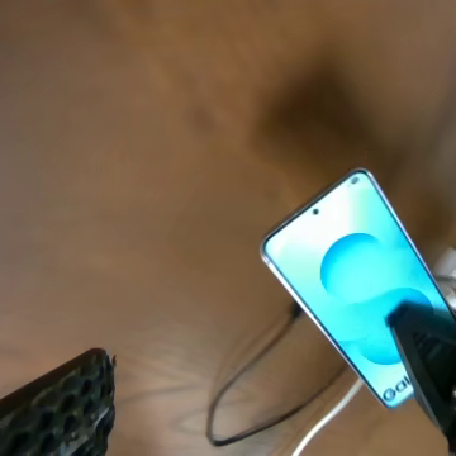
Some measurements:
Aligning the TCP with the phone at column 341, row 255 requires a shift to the right.
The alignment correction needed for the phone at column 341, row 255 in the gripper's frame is 2.8cm to the right and 3.6cm down.
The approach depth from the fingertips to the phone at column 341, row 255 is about 11.9cm.
